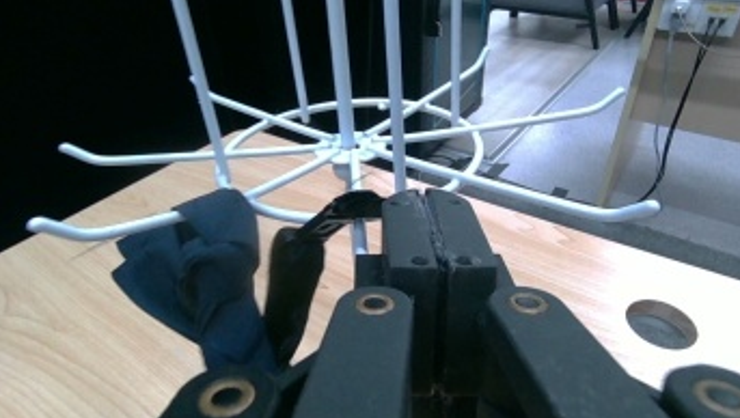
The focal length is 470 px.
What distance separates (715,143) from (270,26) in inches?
69.20

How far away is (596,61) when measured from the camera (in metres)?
2.606

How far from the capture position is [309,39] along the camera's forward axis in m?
1.391

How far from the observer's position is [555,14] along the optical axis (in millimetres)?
2694

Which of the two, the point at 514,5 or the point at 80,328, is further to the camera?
the point at 514,5

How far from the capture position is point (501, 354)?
0.220 ft

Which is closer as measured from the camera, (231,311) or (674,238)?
(231,311)

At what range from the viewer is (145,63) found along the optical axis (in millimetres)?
1107

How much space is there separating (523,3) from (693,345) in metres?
2.761

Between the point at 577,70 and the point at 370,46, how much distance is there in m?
1.670

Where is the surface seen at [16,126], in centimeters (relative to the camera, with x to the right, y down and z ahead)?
(-68.7, -16.2, 92.7)

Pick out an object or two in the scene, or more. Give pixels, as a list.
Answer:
- thin black strap [333, 212]

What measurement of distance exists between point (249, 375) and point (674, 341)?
0.378 metres

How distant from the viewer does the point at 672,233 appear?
1.417 metres

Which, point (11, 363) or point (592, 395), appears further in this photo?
point (11, 363)

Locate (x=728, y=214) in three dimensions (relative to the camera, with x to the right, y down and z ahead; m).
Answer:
(1.163, 0.018, 1.472)

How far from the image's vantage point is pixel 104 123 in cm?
107.2

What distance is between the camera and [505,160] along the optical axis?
1.800 metres
